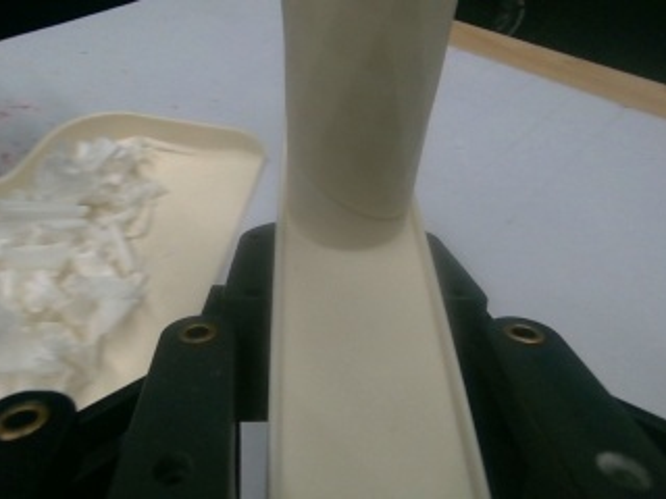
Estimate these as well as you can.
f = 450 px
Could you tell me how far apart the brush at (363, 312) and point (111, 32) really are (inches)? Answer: roughly 15.1 inches
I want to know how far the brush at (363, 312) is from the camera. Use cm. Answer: roughly 8.0 centimetres
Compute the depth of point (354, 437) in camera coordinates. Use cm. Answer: roughly 6.4 centimetres
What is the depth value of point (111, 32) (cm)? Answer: roughly 35.7 centimetres
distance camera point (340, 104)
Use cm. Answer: roughly 7.7 centimetres
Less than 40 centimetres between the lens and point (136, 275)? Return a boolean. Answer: true
